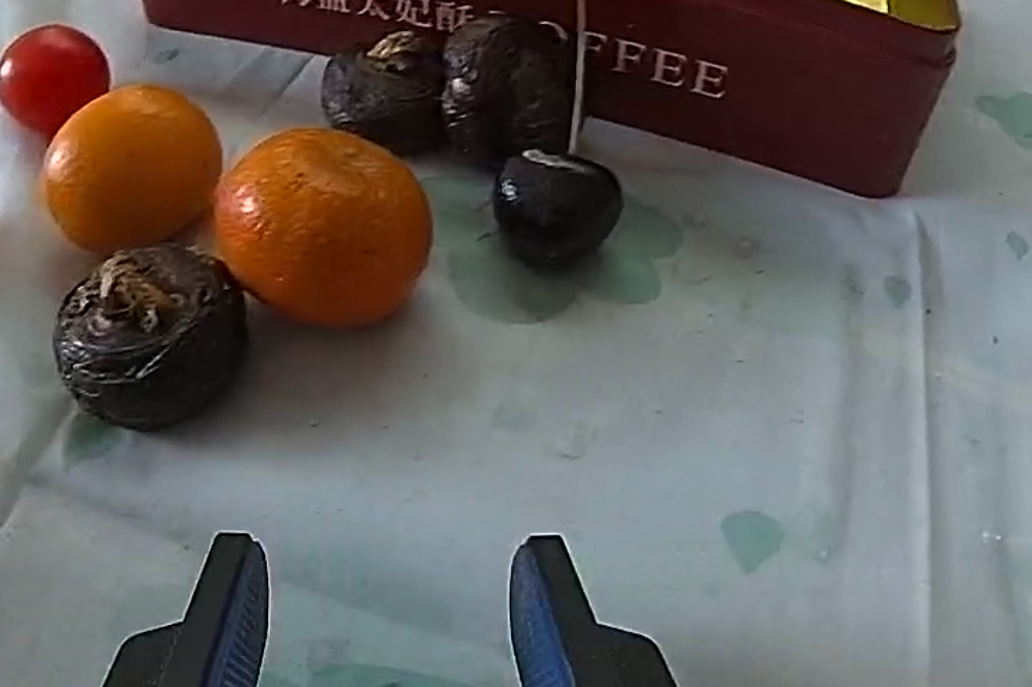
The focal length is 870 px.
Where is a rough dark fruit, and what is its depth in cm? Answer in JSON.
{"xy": [148, 335], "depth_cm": 15.0}
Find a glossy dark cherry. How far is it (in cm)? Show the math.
Position in the image: (558, 210)
Endpoints: (493, 211), (623, 211)
Size in the image = 623 - 493 = 130 px
True size ≈ 2.7 cm
Distance = focal length × true size / size in the image = 870 × 2.7 / 130 = 18.1 cm
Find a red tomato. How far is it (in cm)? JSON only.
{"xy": [54, 76], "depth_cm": 20.8}
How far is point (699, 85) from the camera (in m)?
0.197
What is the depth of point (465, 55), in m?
0.186
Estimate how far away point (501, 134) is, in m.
0.189
